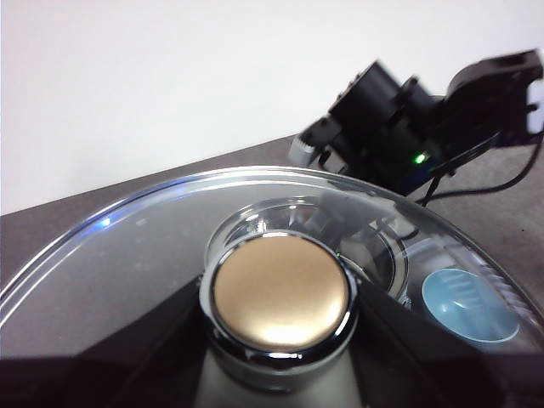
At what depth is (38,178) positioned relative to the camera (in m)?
0.76

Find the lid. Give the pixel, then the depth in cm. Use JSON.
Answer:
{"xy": [127, 263], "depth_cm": 18.9}

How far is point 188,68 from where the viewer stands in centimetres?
78.4

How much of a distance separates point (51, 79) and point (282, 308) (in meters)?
0.75

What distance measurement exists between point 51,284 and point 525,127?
33.7cm

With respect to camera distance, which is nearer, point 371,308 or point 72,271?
point 371,308

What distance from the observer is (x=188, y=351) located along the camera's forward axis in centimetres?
10.1

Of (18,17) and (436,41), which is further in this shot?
(436,41)

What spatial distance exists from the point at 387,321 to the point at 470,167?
847 millimetres

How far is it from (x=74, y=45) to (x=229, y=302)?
727mm

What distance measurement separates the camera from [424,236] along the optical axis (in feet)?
0.66

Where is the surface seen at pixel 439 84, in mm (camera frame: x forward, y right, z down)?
(1161, 481, -360)

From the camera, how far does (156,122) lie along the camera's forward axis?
0.81 meters

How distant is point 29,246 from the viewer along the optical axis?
0.69 meters

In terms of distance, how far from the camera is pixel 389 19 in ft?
3.11

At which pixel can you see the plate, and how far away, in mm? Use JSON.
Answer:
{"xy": [470, 306], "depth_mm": 181}

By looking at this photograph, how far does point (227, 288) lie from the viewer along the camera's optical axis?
0.10 m

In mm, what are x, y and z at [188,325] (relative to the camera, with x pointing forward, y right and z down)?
(100, -23, 31)

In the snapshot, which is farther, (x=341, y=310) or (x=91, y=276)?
(x=91, y=276)
